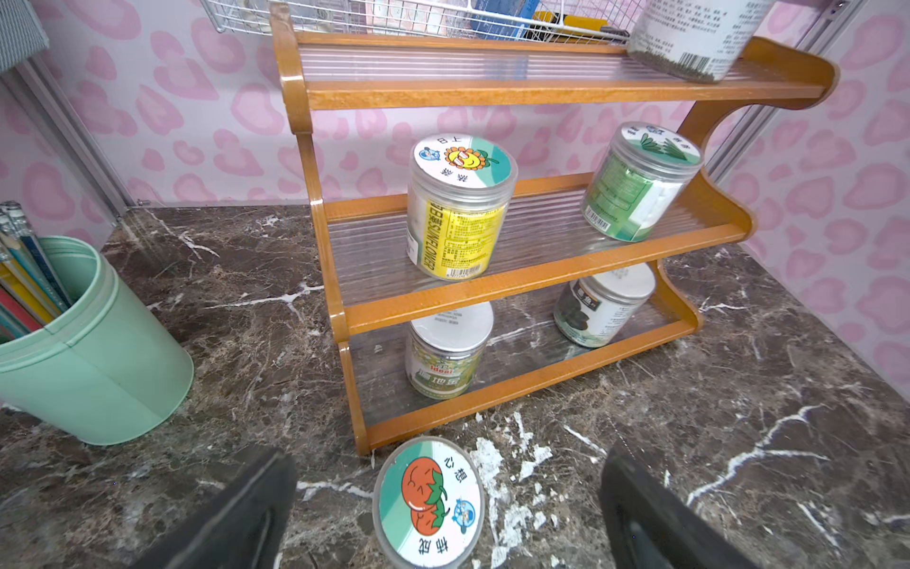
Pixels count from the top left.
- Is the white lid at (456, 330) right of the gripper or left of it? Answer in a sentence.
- To center on the white lid at (456, 330), the arm must translate right.
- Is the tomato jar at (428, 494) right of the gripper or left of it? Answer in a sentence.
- To center on the tomato jar at (428, 494), the arm must translate left.
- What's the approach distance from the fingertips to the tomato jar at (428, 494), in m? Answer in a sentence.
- The axial distance from the jaws to the tomato jar at (428, 494) is 0.082 m.
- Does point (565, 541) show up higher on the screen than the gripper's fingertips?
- No.
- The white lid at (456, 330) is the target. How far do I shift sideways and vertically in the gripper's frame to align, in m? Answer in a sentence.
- The gripper should go 0.011 m to the right and 0.080 m down.
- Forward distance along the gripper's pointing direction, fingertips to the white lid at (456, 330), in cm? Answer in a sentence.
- Ignoring sideways offset, the white lid at (456, 330) is ahead of the fingertips along the gripper's axis by 18.0 cm.
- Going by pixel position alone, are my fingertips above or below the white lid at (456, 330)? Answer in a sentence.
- The fingertips appear below the white lid at (456, 330) in the photo.
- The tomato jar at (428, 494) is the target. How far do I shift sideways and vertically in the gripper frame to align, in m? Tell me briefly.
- It's 0.012 m to the left and 0.149 m down.
